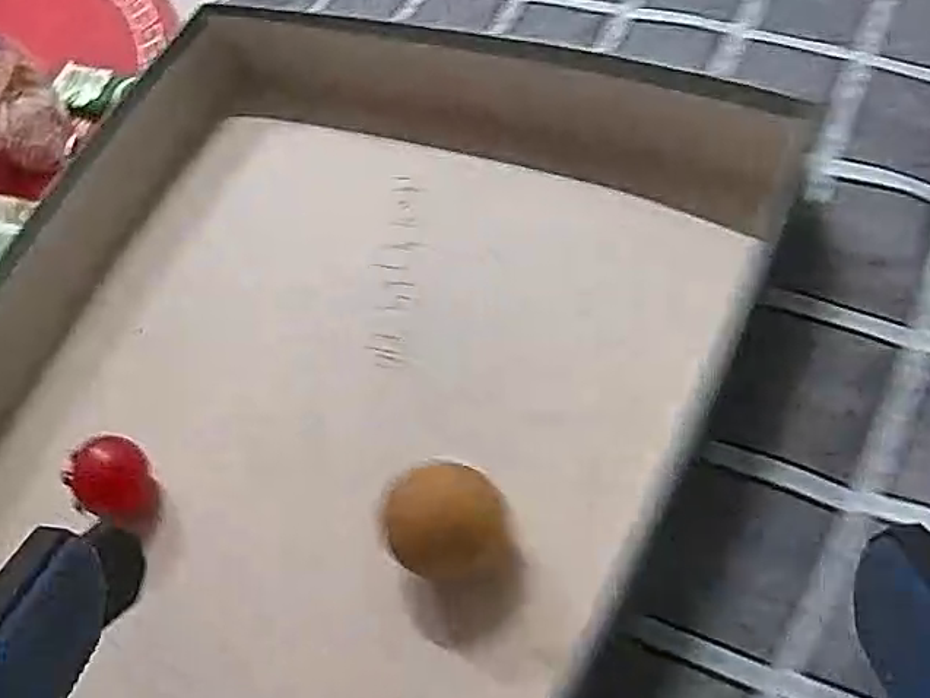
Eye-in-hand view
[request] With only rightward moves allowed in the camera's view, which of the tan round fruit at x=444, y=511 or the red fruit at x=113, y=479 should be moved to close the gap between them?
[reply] the red fruit
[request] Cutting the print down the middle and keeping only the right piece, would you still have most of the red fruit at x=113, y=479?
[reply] no
